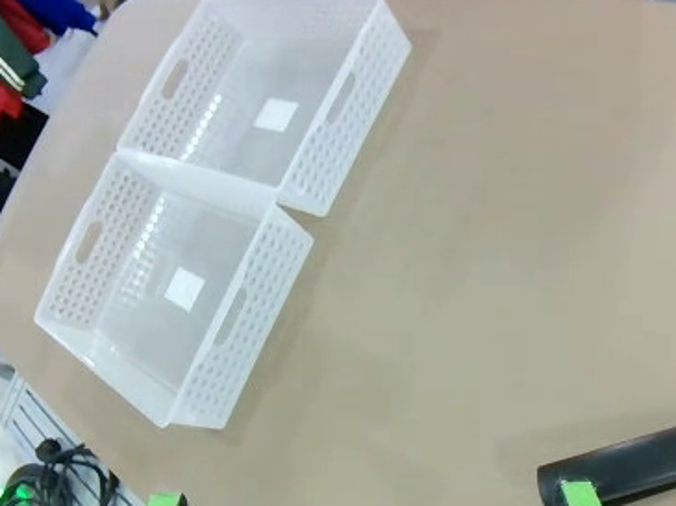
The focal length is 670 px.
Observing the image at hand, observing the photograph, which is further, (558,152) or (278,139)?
(278,139)

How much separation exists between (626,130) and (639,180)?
0.149ft

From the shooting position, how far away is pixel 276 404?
562mm

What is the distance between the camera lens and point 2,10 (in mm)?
1755

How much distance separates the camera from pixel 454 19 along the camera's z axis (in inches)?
24.49

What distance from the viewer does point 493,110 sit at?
553 millimetres

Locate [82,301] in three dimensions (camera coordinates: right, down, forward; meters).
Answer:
(-0.296, 0.052, 0.740)

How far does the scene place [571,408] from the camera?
1.379ft

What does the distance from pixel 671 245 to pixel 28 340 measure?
0.79 metres

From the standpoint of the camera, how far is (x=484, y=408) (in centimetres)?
45.7

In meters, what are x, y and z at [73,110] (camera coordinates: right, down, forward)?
(-0.434, -0.240, 1.036)

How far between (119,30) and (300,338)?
0.74 m

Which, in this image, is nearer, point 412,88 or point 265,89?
point 412,88

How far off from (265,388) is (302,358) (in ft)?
0.15

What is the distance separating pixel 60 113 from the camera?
3.476ft

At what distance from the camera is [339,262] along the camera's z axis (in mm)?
584

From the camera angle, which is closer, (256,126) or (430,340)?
(430,340)
